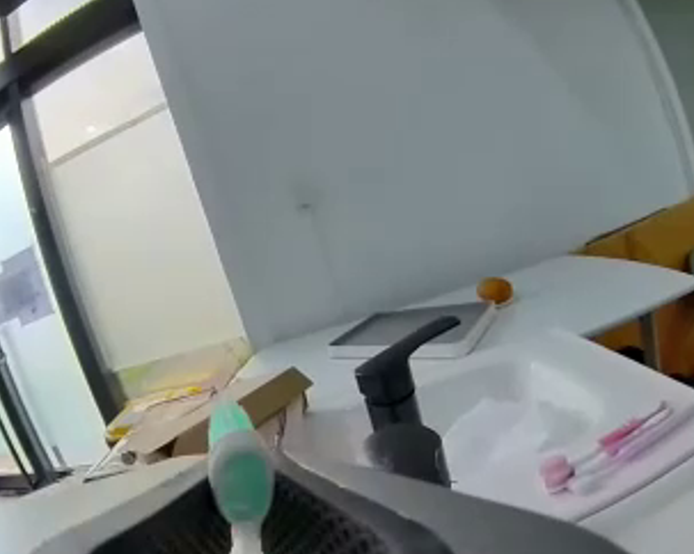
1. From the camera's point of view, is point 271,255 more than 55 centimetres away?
yes
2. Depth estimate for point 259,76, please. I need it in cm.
122.2
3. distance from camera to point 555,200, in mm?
1355
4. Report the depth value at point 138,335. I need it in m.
1.536
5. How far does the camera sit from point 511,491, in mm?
319
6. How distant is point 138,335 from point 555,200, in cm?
199.5
